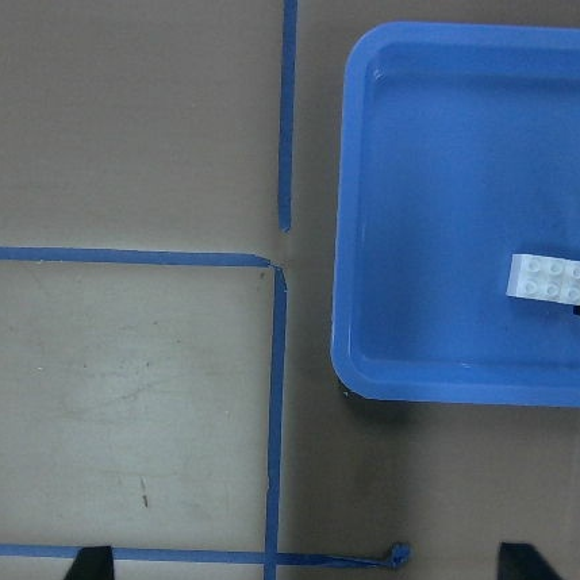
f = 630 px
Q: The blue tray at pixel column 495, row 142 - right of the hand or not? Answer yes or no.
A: Yes.
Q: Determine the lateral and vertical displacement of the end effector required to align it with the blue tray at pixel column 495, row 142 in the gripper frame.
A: Right: 0.163 meters; up: 0.162 meters.
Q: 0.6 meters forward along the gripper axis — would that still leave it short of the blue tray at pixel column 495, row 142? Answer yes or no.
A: No.
